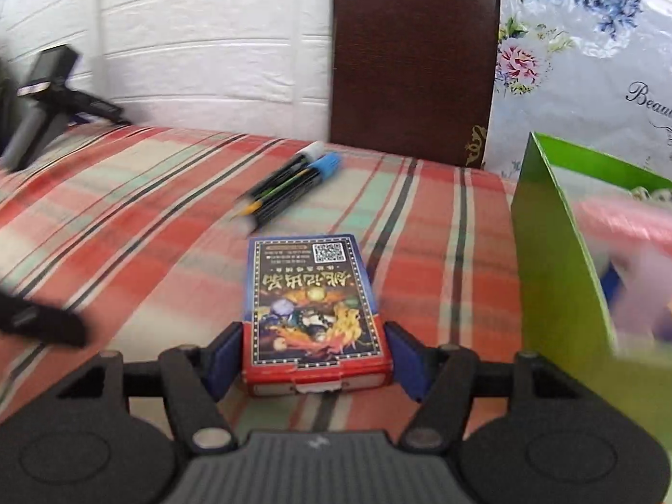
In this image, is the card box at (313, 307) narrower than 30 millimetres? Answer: No.
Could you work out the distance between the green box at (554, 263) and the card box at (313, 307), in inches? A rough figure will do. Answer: About 4 inches.
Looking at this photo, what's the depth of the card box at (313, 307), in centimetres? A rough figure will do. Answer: About 14 centimetres.
